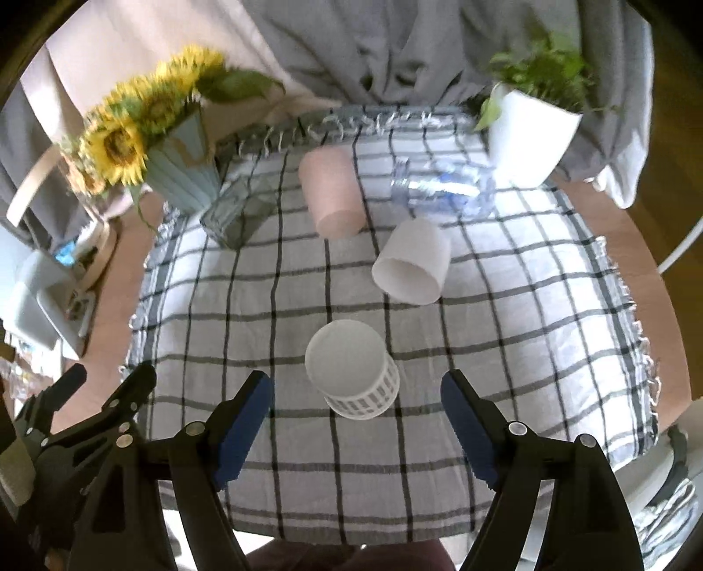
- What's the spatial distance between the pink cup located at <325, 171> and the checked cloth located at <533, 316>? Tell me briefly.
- 11.2 inches or so.
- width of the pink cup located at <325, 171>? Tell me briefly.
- Maybe 2.5 inches.
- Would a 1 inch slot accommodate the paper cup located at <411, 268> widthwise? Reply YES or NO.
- NO.
